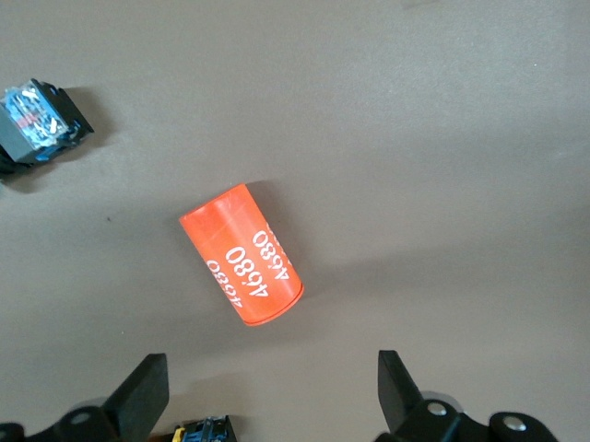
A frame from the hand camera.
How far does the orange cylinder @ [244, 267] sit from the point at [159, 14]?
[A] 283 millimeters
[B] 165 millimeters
B
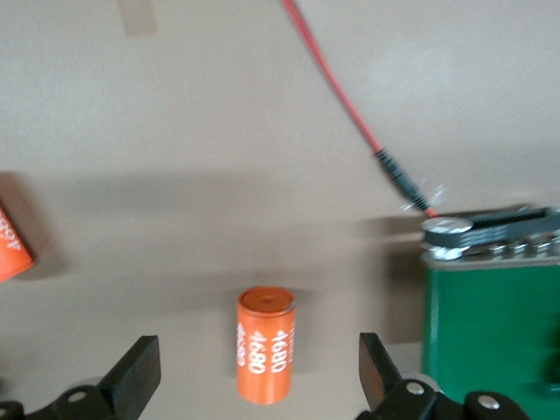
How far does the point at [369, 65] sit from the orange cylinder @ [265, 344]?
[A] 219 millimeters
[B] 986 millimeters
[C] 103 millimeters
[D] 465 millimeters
A
